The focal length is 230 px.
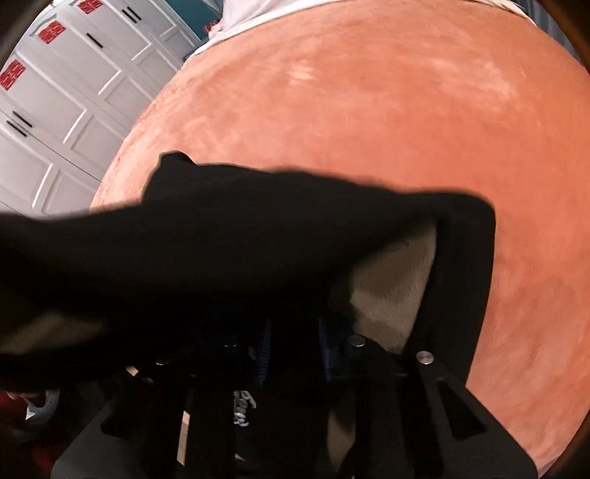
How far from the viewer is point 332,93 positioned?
22.7 cm

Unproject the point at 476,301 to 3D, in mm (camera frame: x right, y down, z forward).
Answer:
(111, 37, 101)

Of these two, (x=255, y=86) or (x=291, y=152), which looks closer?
(x=291, y=152)

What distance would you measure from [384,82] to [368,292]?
23.6 cm

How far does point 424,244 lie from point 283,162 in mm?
148

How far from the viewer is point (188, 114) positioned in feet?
1.303

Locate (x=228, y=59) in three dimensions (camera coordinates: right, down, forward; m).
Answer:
(-0.190, -0.526, 0.485)

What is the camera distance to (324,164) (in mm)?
190

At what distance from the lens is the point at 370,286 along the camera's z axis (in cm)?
13.4

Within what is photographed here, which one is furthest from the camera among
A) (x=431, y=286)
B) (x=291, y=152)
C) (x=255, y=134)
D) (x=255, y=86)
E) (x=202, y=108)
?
(x=202, y=108)

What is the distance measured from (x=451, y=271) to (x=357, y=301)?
6.4cm

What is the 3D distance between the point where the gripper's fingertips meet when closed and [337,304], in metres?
0.027

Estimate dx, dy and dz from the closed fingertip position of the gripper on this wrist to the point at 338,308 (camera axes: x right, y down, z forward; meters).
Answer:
(0.027, 0.006, 0.005)

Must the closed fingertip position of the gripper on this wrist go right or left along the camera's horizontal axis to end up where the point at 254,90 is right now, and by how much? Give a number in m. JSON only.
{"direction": "left", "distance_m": 0.065}

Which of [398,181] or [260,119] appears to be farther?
[260,119]

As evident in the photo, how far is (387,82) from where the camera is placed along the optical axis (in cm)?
20.2

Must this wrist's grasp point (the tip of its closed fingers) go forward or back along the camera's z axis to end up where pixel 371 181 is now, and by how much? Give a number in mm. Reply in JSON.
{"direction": "forward", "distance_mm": 36}

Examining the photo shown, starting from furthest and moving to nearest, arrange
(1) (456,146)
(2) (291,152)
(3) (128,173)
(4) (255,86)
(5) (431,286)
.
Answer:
(3) (128,173) → (4) (255,86) → (2) (291,152) → (1) (456,146) → (5) (431,286)

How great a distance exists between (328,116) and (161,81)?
1.785 m

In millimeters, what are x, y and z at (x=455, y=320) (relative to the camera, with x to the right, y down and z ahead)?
(95, 48, 103)

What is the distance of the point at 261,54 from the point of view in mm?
392

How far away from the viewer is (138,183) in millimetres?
372

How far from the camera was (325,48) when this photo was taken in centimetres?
29.2

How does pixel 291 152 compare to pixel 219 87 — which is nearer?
pixel 291 152

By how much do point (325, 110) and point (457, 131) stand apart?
141 mm

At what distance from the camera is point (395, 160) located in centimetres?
16.3

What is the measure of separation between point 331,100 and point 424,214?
174 millimetres
